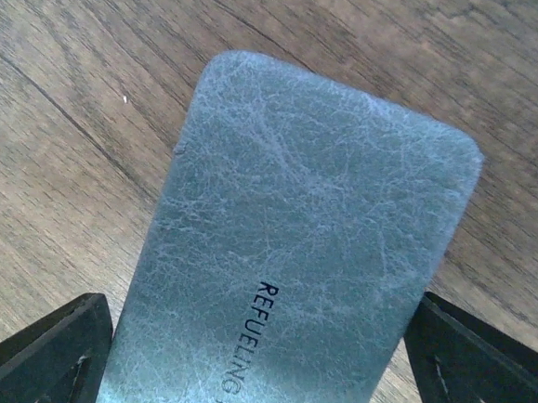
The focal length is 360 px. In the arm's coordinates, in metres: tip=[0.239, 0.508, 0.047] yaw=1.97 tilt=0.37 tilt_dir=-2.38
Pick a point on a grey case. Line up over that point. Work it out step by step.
Grey case: pixel (313, 199)
Where the gripper would land: (256, 313)
Gap right in the image ≈ 0.014 m
Gap up in the image ≈ 0.032 m
Image right, in the arm's axes = (cos(yaw), sin(yaw)) = (cos(1.97), sin(1.97)) = (-0.389, 0.921)
Image up, in the arm's axes = (-sin(yaw), cos(yaw)) = (-0.921, -0.389)
Move = gap right × image right + gap up × image up = 0.014 × (-0.389, 0.921) + 0.032 × (-0.921, -0.389) = (-0.035, 0.000) m
New position = tip + move = (0.239, 0.508) + (-0.035, 0.000) = (0.204, 0.508) m
Distance to move = √((-0.035)² + 0.000²) = 0.035 m
Lined up before the move (within 0.02 m)? 0.035 ≥ 0.02, so no
